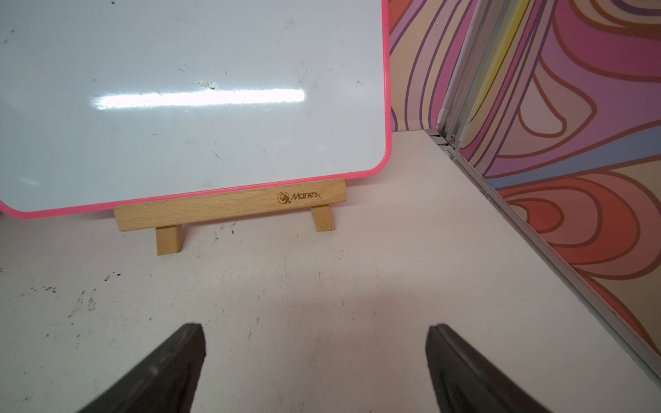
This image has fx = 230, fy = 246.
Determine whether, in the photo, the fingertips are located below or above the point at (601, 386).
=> above
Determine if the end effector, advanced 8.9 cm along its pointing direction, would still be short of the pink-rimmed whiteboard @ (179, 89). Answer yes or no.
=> yes
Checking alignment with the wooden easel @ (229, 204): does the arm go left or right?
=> left
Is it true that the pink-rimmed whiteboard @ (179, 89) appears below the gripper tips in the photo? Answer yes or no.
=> no
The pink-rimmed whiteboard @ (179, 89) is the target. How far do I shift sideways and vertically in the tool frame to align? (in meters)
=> 0.120 m to the left, 0.083 m up
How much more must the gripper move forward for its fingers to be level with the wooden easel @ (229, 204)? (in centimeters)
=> ~13.0 cm
